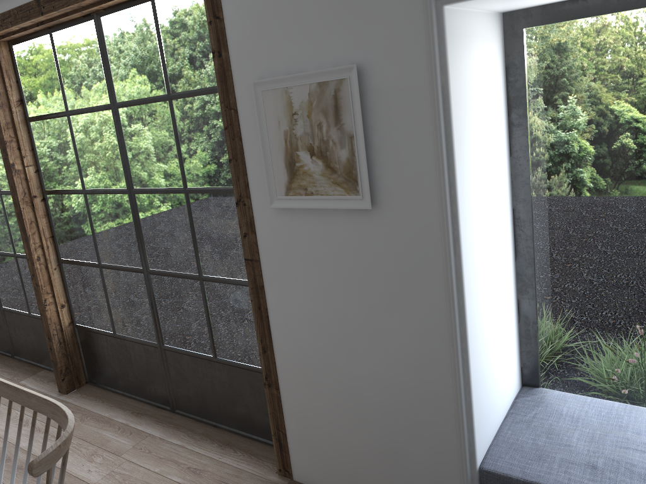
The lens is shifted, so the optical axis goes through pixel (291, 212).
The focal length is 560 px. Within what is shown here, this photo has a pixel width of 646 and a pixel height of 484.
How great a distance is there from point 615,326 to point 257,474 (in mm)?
1615

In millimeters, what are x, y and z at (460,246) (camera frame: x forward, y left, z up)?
(1733, -527, -108)

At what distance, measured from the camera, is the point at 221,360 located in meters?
2.75

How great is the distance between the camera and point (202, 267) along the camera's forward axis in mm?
2674

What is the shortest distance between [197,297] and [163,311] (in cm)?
30

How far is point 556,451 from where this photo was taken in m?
1.90

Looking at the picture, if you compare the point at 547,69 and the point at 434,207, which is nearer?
the point at 434,207

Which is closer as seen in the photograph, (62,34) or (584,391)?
(584,391)

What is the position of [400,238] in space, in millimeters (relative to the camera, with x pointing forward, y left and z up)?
(1840, -361, -87)

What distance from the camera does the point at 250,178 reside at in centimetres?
216

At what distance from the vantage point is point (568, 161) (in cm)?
203

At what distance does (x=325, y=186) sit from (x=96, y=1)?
145 centimetres

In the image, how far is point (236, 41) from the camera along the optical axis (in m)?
2.04

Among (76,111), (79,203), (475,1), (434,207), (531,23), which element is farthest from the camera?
(79,203)

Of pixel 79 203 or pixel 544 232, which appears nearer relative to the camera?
pixel 544 232

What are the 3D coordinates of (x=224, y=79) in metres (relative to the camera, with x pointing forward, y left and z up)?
(2.11, 0.25, 0.50)

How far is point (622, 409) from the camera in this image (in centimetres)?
208

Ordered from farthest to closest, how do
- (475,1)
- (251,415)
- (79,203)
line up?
(79,203) > (251,415) > (475,1)

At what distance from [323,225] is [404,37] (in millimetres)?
705

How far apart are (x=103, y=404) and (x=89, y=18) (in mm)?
2179

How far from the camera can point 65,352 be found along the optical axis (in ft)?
11.5

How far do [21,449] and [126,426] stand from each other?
546mm

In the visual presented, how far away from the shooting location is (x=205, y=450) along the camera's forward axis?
8.99 ft
